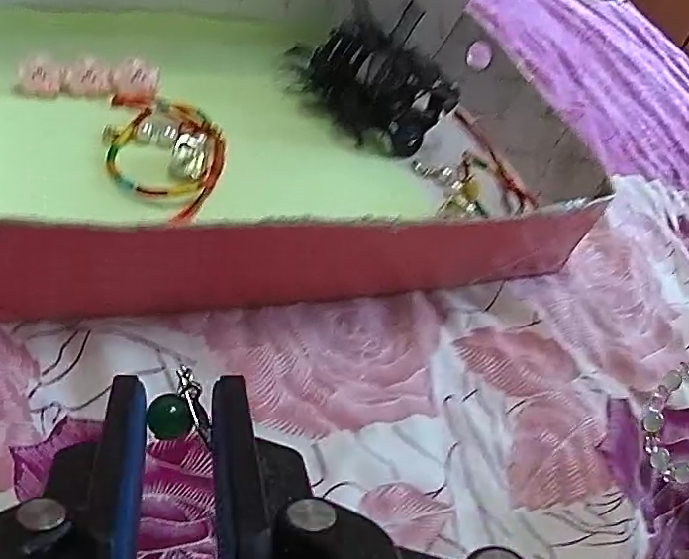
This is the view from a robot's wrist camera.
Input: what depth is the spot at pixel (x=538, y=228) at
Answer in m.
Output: Approximately 0.245 m.
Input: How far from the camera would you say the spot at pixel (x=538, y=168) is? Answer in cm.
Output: Approximately 32.4 cm.
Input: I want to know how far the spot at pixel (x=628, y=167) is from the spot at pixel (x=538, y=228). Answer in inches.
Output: Approximately 9.4 in.
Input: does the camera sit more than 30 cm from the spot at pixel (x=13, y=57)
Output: No.
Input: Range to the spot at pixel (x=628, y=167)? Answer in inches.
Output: Approximately 16.9 in.
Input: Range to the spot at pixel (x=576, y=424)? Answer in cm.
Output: Approximately 22.9 cm.
